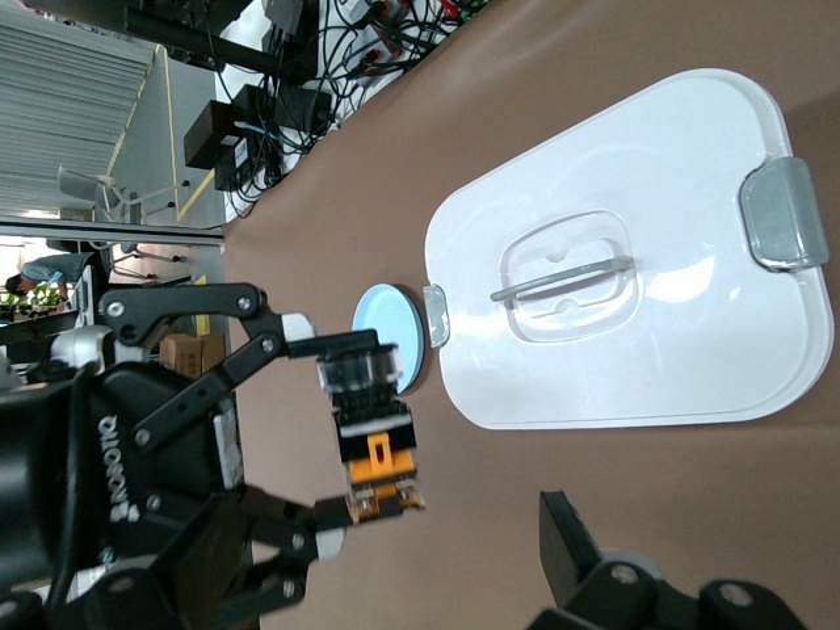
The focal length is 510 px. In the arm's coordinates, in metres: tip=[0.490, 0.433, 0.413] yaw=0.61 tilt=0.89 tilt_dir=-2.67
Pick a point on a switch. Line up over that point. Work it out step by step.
Switch: at (370, 427)
Going straight down, the gripper lands at: (713, 403)
Offset right in the picture ≈ -0.027 m
Offset up in the picture ≈ 0.018 m (as if seen from straight overhead; perspective puts the point's pixel below the landing spot)
Picture right, in the arm's axes = (cos(yaw), sin(yaw)) = (cos(0.61), sin(0.61)) = (0.820, 0.573)
Picture up, in the arm's axes = (-sin(yaw), cos(yaw)) = (-0.573, 0.820)
Move = offset right × picture right + offset up × picture up = -0.027 × (0.820, 0.573) + 0.018 × (-0.573, 0.820) = (-0.032, -0.001) m
Target = tip + move = (0.490, 0.433) + (-0.032, -0.001) = (0.458, 0.432) m
Distance to move = √((-0.032)² + (-0.001)²) = 0.032 m
Lined up to begin with (within 0.02 m)? 0.032 ≥ 0.02, so no
